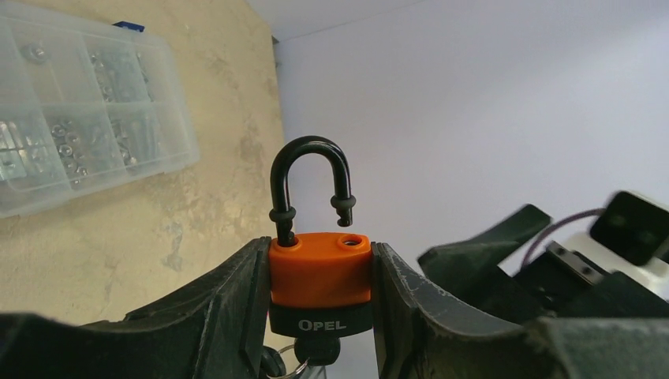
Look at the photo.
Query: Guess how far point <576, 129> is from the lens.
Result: Close to 628 mm.
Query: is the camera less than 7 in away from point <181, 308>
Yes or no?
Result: Yes.
